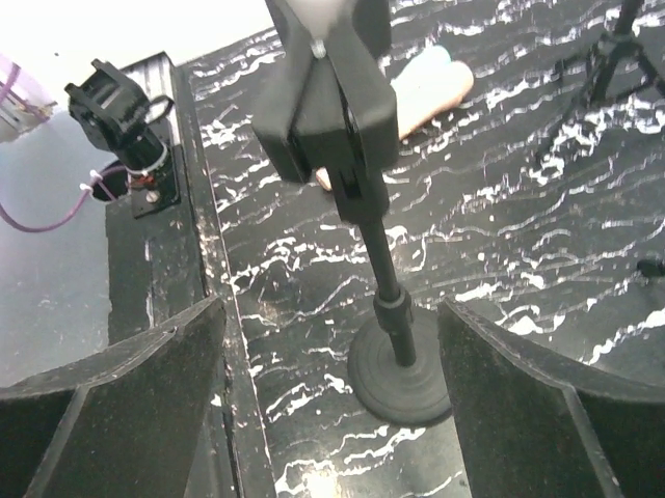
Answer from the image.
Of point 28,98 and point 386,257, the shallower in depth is point 386,257.
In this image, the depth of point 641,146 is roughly 0.43 m.
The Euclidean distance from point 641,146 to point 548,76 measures 0.15 m.
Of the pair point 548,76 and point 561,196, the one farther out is point 548,76.
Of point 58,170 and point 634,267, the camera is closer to point 634,267.
